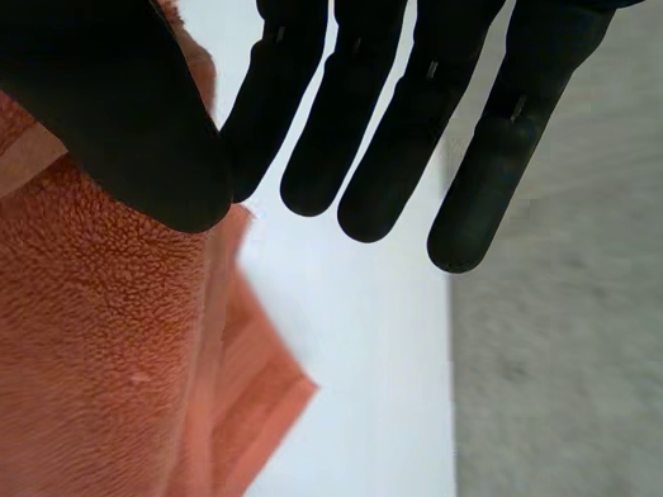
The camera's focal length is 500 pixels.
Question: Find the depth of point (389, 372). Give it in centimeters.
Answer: 48.3 cm from the camera.

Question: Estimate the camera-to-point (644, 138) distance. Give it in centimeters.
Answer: I'd estimate 55.5 cm.

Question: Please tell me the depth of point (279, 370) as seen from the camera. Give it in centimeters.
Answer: 34.7 cm from the camera.

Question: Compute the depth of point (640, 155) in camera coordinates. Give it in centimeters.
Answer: 55.2 cm from the camera.

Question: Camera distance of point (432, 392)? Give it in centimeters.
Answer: 55.6 cm from the camera.

